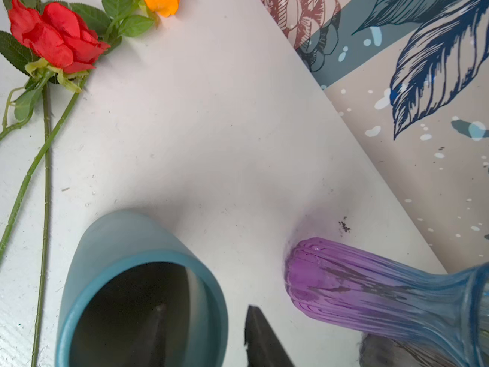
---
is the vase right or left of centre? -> right
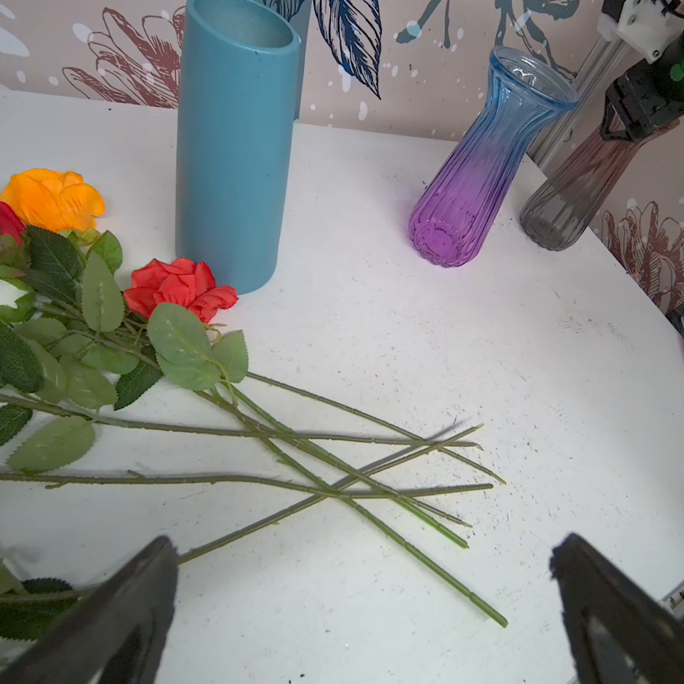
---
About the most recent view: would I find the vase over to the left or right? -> right
